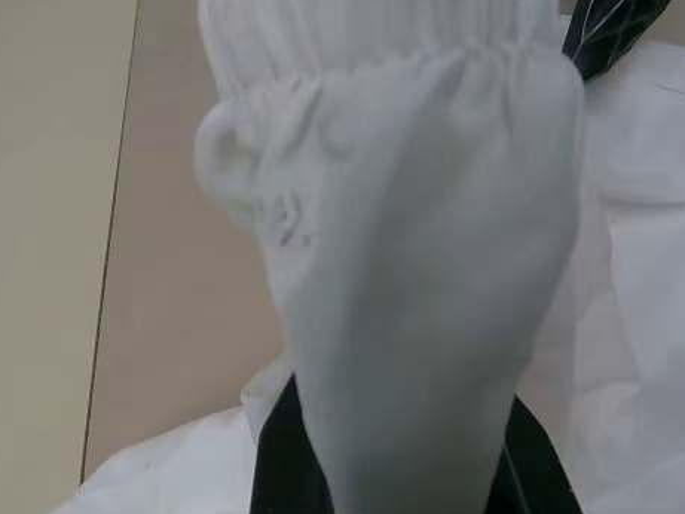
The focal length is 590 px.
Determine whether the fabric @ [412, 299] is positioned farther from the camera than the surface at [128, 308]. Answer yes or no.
no

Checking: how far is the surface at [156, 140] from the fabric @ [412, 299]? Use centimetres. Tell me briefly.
Measured point to point, the surface at [156, 140] and the fabric @ [412, 299] are 28.6 cm apart.

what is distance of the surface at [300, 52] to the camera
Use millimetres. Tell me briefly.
The surface at [300, 52] is at a depth of 62 mm.

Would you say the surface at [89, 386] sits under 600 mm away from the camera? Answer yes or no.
yes

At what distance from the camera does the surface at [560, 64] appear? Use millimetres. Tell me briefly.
The surface at [560, 64] sits 63 mm from the camera.

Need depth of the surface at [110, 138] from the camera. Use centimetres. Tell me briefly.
From the viewpoint of this photo, the surface at [110, 138] is 33.7 cm away.

